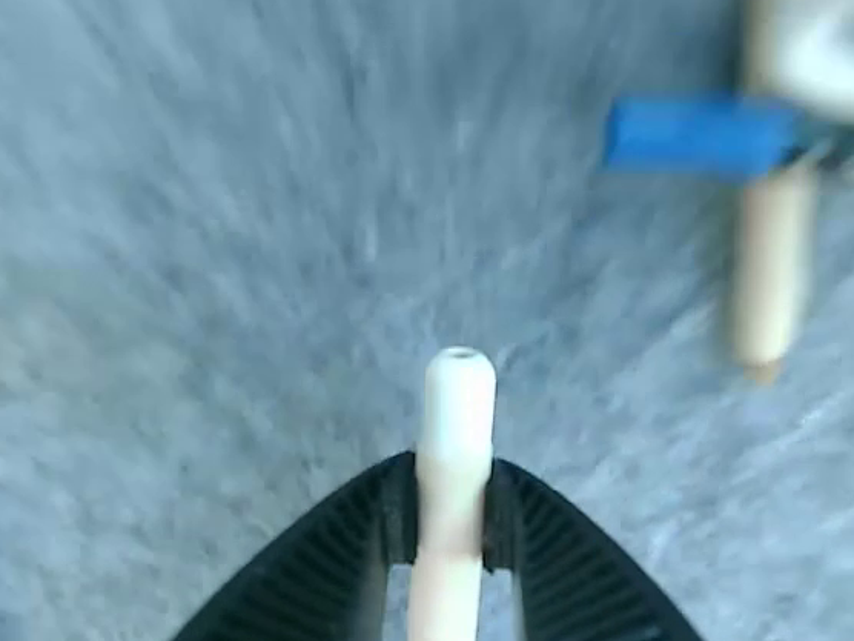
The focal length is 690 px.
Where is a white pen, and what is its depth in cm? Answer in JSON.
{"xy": [455, 418], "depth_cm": 11.7}
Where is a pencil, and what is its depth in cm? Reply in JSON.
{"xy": [774, 266], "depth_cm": 12.5}
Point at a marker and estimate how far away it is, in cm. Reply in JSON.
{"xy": [698, 134], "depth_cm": 11.0}
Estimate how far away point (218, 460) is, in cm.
14.2
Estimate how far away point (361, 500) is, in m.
0.112
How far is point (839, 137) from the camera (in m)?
0.119
